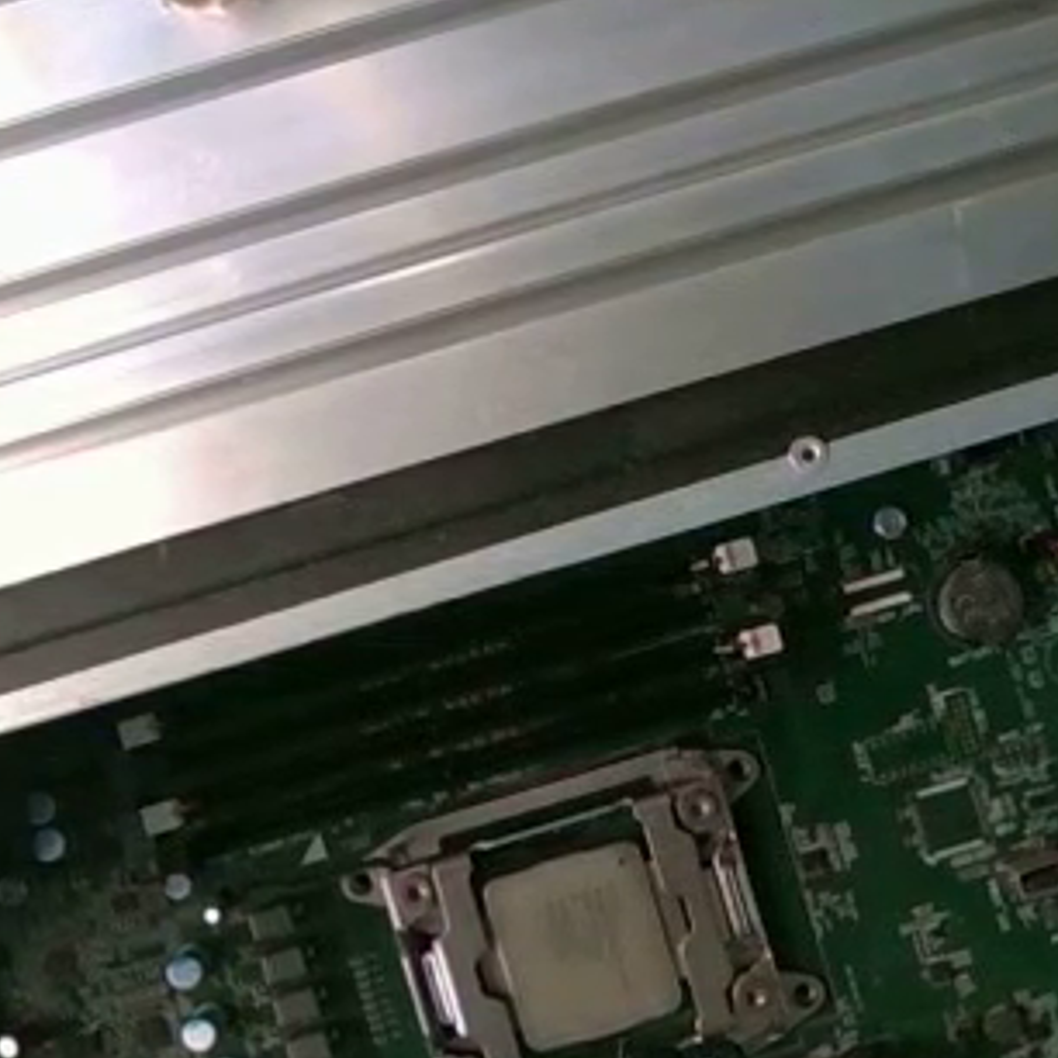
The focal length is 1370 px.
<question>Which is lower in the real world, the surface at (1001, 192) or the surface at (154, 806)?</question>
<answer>surface at (1001, 192)</answer>
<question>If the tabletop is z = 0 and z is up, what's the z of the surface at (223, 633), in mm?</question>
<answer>166</answer>
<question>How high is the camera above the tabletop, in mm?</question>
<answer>347</answer>
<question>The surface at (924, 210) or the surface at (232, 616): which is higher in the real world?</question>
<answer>surface at (232, 616)</answer>
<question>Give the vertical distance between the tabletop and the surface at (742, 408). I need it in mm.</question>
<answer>166</answer>
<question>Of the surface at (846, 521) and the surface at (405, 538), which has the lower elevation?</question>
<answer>surface at (846, 521)</answer>
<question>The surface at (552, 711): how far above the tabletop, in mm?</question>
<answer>19</answer>
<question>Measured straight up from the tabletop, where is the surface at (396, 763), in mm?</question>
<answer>19</answer>
